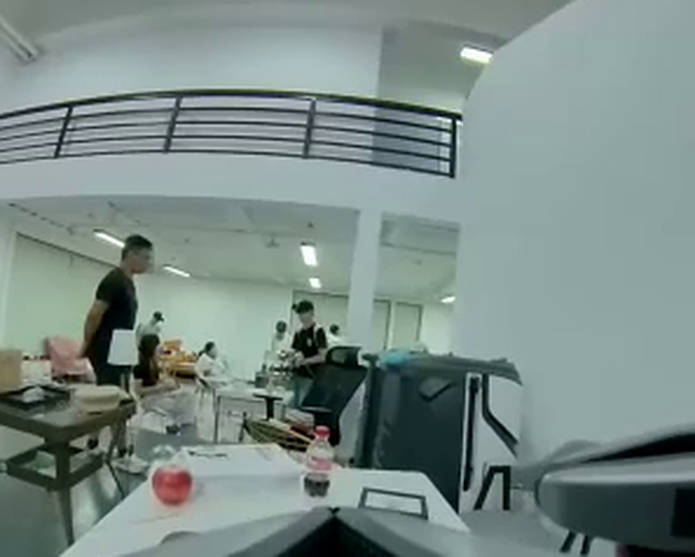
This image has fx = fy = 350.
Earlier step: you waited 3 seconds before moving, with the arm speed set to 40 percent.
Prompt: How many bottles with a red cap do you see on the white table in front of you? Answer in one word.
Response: One

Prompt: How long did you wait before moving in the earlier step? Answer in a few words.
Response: 3 seconds

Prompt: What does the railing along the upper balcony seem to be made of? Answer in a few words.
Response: Dark painted metal

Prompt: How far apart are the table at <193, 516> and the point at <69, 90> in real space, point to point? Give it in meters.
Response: Close to 5.63 m.

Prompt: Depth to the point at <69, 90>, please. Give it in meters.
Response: Roughly 3.80 m.

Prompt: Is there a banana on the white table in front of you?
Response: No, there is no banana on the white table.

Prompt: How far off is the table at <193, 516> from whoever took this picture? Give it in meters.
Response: It's 0.53 m away.

